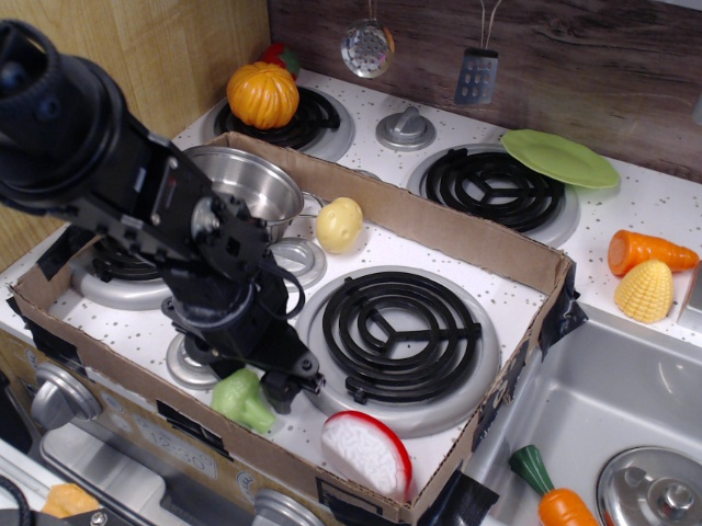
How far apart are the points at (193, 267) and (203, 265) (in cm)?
0.4
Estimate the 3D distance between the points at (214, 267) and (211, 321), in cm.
4.9
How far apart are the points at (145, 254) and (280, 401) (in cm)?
12.6
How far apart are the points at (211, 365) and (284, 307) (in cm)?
6.3
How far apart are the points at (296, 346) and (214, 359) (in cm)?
6.7
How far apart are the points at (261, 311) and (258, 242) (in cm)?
5.2
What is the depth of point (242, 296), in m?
0.324
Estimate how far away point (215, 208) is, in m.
0.270
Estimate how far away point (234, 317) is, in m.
0.318
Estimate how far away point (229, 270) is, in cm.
29.0
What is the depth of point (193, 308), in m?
0.322
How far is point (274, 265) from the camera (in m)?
0.347
